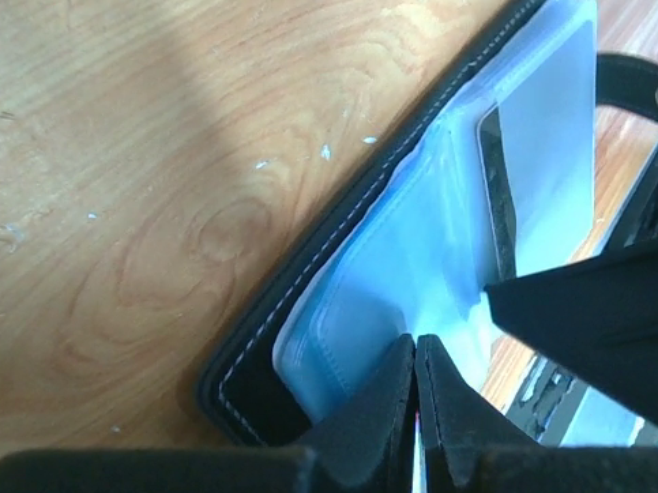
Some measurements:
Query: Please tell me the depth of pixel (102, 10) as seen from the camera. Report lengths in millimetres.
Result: approximately 78 millimeters
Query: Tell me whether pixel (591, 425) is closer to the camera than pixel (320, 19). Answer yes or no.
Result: no
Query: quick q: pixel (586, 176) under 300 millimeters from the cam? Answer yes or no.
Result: yes
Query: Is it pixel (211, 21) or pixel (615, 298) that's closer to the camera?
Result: pixel (211, 21)
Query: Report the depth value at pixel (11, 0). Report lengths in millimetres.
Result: approximately 70 millimeters
